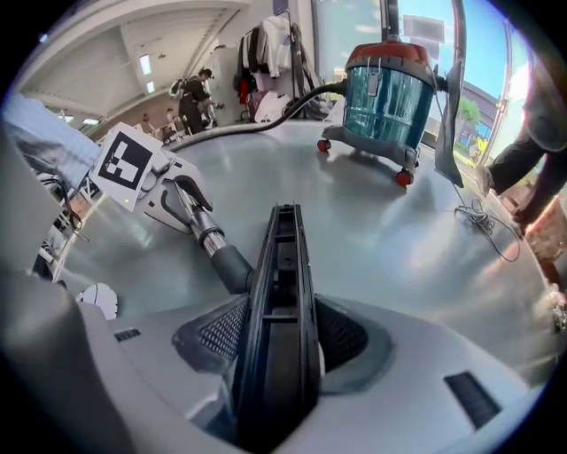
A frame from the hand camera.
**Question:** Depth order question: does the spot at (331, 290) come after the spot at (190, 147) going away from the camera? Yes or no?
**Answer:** no

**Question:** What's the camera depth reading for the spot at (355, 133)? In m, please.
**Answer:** approx. 0.347 meters

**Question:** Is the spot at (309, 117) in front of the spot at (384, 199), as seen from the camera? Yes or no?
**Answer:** no

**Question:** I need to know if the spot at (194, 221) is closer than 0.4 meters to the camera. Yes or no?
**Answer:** yes

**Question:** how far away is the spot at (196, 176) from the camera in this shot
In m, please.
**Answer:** approx. 0.197 meters

